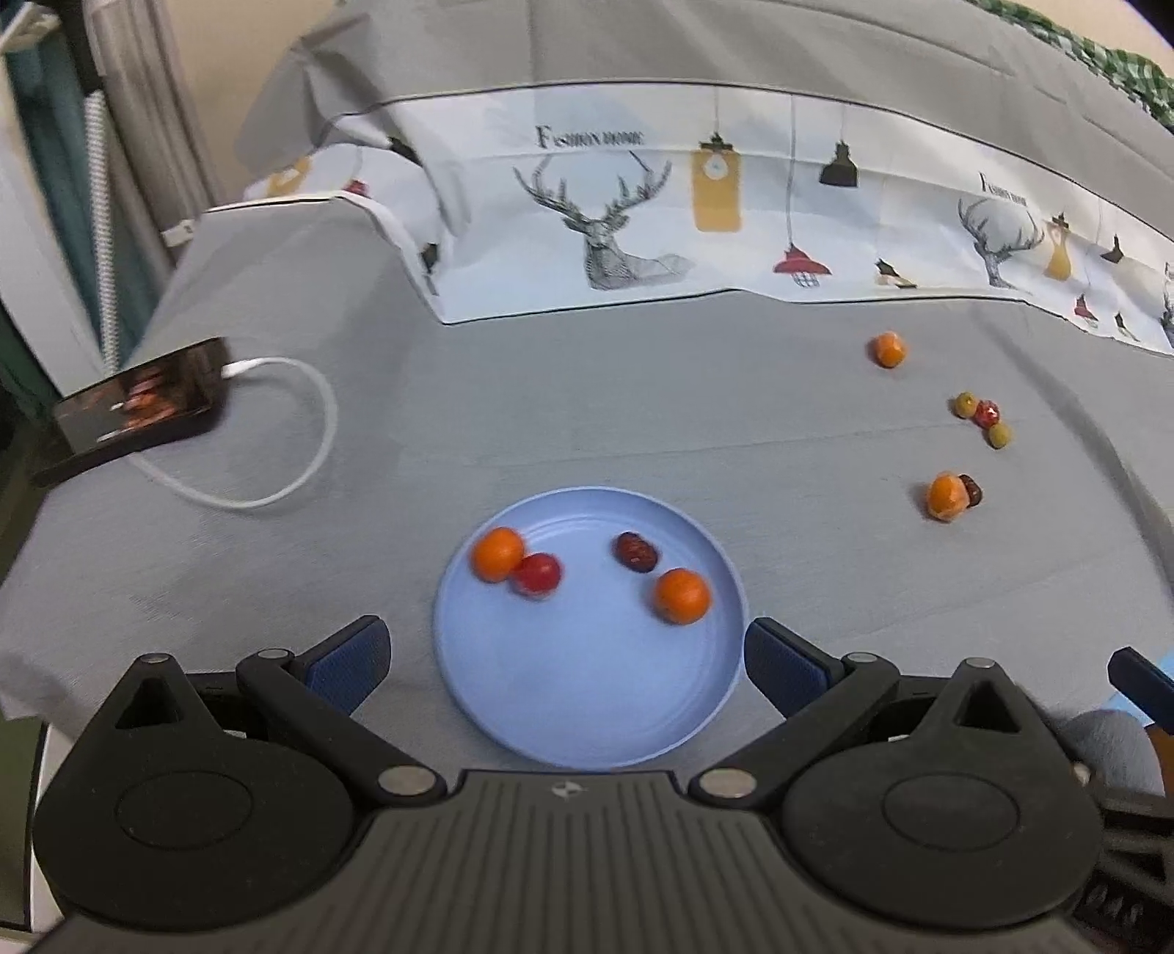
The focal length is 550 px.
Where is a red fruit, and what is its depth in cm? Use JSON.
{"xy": [536, 577], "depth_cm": 34.7}
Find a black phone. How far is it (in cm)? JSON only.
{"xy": [156, 402], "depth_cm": 25.3}
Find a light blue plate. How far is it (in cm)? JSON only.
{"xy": [577, 680], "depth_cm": 32.8}
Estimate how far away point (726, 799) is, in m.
0.06
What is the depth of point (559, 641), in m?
0.34
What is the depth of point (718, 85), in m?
0.49
